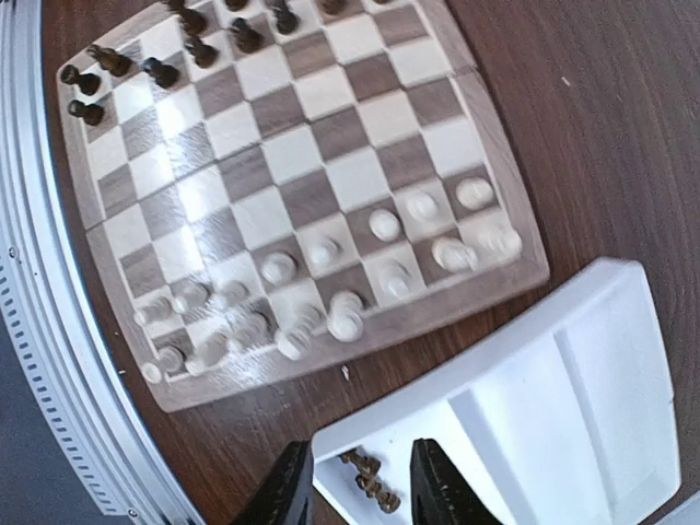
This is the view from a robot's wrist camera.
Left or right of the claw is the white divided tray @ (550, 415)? Right
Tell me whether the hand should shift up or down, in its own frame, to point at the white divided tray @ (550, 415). Down
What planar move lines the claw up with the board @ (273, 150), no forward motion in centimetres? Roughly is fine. Left: 5 centimetres, up: 6 centimetres
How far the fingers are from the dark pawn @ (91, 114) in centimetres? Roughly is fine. About 26 centimetres
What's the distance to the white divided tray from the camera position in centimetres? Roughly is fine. About 25 centimetres
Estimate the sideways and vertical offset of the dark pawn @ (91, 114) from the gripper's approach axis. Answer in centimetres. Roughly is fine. Left: 18 centimetres, up: 10 centimetres
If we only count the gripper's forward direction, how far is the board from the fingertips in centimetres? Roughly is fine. About 16 centimetres
